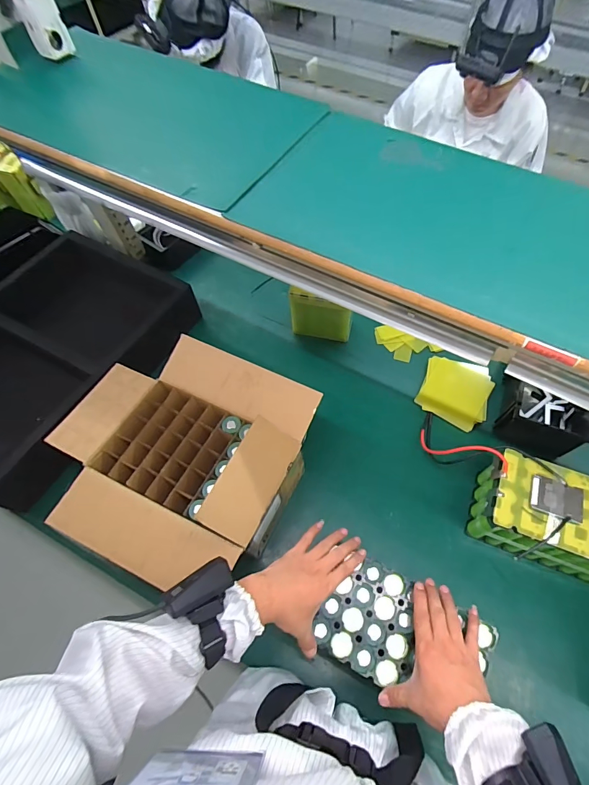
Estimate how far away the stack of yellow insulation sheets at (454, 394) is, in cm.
86.2
